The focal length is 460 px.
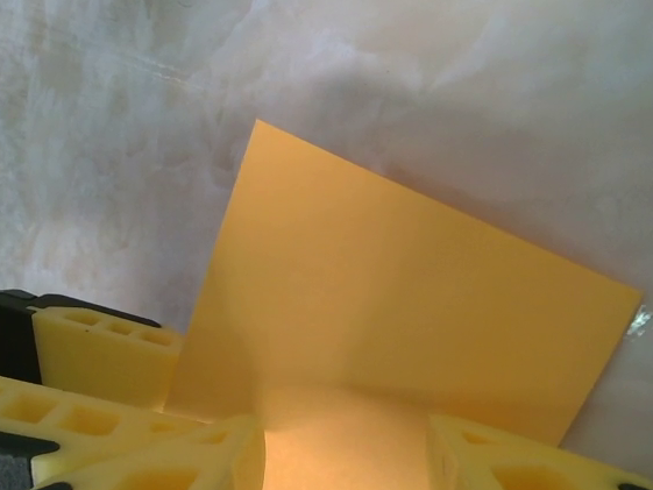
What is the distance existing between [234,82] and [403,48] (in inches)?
2.80

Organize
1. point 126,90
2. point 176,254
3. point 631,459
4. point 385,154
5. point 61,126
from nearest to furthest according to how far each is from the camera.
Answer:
point 631,459
point 385,154
point 176,254
point 126,90
point 61,126

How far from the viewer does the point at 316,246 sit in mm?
105

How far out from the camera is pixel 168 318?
191 millimetres

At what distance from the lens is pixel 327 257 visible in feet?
0.343

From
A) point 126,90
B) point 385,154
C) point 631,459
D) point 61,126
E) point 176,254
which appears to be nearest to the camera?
point 631,459

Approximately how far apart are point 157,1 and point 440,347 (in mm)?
194

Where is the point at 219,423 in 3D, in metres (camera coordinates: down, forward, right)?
(0.033, 0.084, -0.020)

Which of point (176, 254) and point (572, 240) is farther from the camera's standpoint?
point (176, 254)

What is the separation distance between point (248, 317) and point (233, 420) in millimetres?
31

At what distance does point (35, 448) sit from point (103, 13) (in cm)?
23.5

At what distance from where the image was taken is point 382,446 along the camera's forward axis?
10.2cm

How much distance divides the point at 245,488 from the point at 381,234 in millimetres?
56

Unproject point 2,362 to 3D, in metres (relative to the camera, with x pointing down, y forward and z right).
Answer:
(0.031, 0.123, -0.086)

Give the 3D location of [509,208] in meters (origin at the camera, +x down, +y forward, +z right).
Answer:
(-0.008, 0.101, 0.041)

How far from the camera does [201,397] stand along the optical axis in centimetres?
11.7

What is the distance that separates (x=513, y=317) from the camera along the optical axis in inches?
3.58

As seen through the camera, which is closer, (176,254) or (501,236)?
(501,236)

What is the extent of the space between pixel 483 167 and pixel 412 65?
0.114 feet

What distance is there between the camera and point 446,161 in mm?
112

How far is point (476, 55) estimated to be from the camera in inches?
4.26

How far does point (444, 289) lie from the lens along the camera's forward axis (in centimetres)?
9.6
